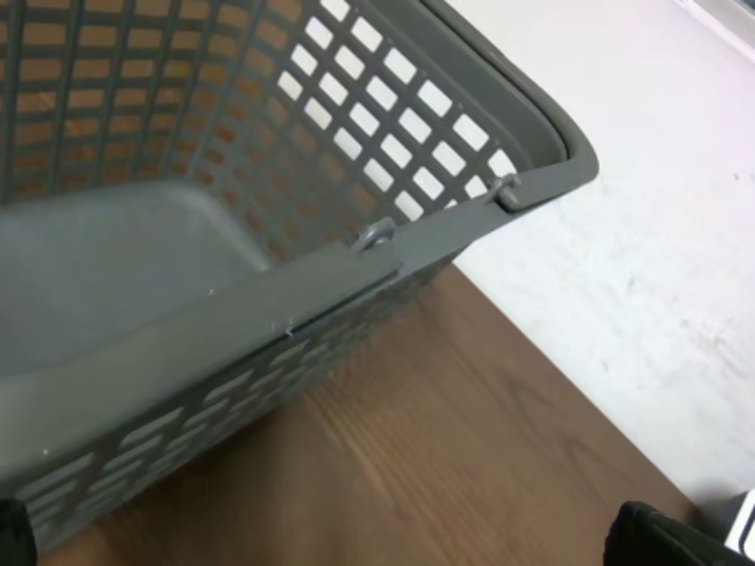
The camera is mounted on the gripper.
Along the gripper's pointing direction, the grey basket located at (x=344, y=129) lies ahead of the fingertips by three hundred eighty-four millimetres.
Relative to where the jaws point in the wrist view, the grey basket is twelve millimetres up.
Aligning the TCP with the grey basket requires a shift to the right.
